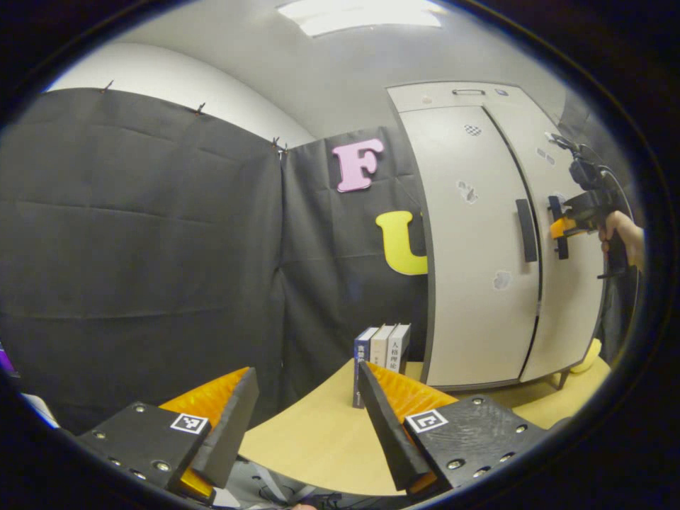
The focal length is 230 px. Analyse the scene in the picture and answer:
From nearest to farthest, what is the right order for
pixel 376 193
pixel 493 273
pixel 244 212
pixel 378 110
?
pixel 493 273 < pixel 244 212 < pixel 376 193 < pixel 378 110

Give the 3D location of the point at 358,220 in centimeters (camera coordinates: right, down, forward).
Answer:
(9.1, -19.1, 110.0)

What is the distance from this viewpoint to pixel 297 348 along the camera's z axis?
114.6 centimetres

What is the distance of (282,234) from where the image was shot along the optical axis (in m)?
1.203

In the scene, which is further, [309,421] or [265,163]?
[265,163]

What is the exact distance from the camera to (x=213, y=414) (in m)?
0.069

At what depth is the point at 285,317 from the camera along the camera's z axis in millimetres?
1143

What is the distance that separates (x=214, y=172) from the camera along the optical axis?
83.3 centimetres

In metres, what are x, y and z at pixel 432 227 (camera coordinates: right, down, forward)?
(0.210, -0.071, 0.477)

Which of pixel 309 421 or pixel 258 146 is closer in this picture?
pixel 309 421

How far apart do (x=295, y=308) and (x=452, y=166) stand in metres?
1.028

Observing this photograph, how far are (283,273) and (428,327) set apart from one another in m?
0.866

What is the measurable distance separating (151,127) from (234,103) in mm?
1137

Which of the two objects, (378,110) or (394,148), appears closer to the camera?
(394,148)

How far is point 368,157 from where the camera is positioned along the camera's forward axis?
1.095 meters

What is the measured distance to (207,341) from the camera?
2.306 ft

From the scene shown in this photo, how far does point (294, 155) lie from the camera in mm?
1235

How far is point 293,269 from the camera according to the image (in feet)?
3.834

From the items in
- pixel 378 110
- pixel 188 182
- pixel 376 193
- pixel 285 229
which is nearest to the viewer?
pixel 188 182

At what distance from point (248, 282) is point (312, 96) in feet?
7.430

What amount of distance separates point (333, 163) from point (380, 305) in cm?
88.0

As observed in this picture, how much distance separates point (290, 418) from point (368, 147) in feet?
4.399

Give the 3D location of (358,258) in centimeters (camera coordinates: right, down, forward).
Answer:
(9.1, 2.1, 108.8)
